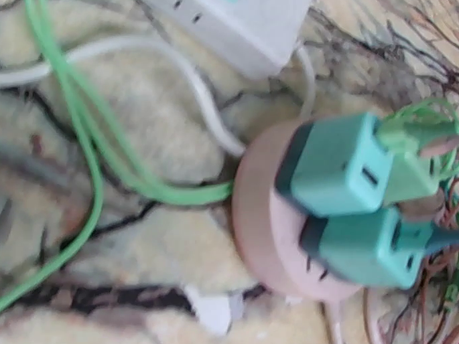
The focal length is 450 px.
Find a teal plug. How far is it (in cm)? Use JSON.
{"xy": [340, 173], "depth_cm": 17.7}
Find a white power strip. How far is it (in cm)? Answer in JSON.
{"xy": [232, 20], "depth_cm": 22.1}
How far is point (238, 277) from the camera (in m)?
0.229
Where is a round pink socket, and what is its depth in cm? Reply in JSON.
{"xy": [263, 241], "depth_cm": 21.0}
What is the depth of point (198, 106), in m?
0.234
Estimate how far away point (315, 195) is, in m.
0.188
